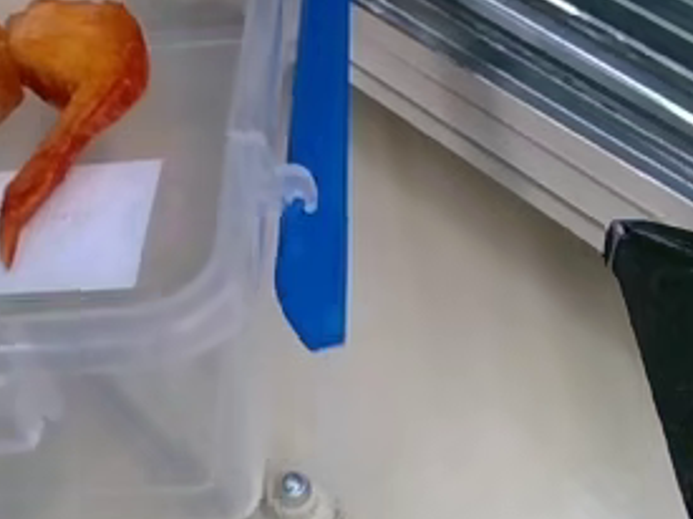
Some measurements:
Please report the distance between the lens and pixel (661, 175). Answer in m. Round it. About 0.29 m
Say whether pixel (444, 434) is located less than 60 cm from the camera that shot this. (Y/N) Y
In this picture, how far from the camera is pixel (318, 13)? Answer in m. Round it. About 0.25 m
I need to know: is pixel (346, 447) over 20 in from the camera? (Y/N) N
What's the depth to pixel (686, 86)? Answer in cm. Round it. About 31 cm
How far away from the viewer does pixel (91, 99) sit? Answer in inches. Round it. About 10 in
